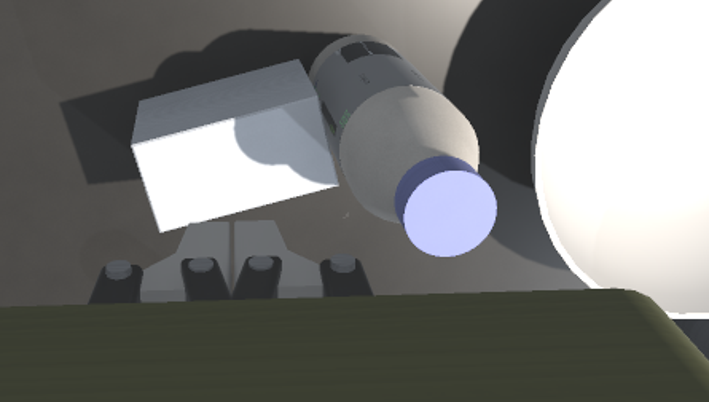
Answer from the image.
Compute the depth of the block seen at x=231, y=145 in camera coordinates. I need it in cm. Round it.
Answer:
33
Find the distance between the bottle seen at x=403, y=145 and the camera. I need it in cm. Round it.
Answer:
28
Quick one: depth of point x=99, y=241 in cm? Round it.
Answer:
41
